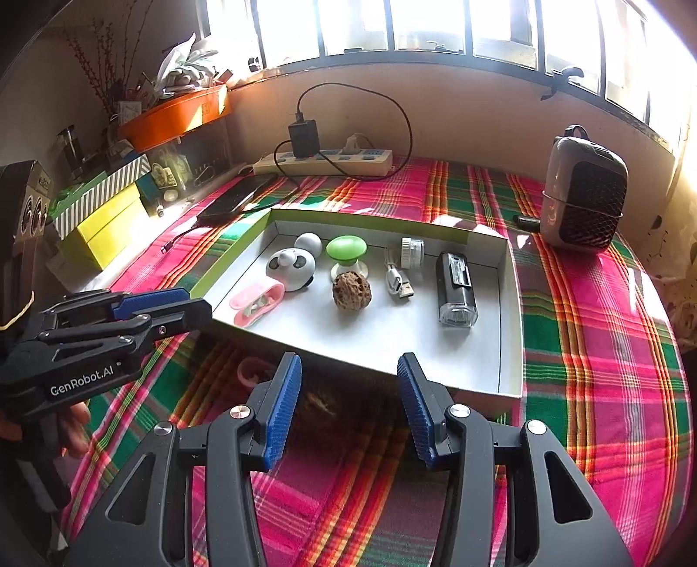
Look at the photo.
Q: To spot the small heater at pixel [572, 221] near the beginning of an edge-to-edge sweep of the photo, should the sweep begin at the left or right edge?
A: Right
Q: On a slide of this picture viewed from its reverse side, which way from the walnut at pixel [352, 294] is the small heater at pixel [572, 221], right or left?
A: Left
